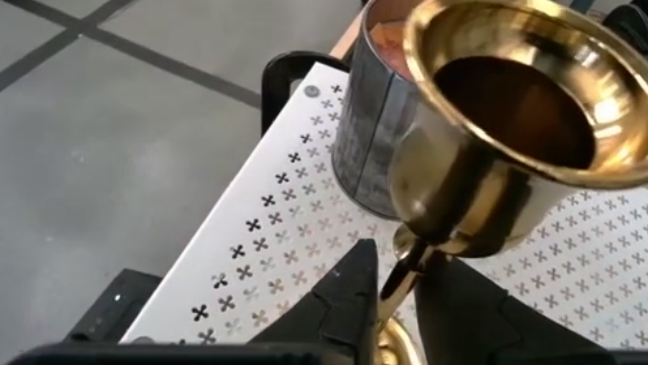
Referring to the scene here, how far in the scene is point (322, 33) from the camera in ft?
6.648

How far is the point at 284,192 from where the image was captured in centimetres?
22.0

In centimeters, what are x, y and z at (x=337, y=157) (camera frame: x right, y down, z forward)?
(0.7, -1.3, 22.6)

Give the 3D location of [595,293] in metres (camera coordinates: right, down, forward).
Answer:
(0.139, 0.057, 0.202)

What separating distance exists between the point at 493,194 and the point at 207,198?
55.51 inches

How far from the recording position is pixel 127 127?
5.122 feet

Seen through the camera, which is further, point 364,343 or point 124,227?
point 124,227

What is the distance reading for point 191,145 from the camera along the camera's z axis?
154.2 centimetres

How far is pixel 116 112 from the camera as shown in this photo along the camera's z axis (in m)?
1.597

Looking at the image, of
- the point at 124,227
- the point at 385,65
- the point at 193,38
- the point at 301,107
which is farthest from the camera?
the point at 193,38

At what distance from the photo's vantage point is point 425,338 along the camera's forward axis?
0.092 metres

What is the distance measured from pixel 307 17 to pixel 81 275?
1490 mm

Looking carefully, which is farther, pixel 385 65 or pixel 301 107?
pixel 301 107

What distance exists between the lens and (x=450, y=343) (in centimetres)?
7.5

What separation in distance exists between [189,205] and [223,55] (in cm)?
76.5

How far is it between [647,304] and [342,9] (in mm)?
2179

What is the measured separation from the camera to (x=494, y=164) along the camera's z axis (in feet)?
0.202

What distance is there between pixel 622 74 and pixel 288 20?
2135mm

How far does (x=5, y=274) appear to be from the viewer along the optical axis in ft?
3.961

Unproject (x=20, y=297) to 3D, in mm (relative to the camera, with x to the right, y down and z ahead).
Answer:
(-802, 307, 1172)

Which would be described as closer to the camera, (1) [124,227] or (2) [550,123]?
(2) [550,123]

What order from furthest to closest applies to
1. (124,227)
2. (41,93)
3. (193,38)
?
(193,38)
(41,93)
(124,227)

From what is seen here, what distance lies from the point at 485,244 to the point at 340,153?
14.7 centimetres
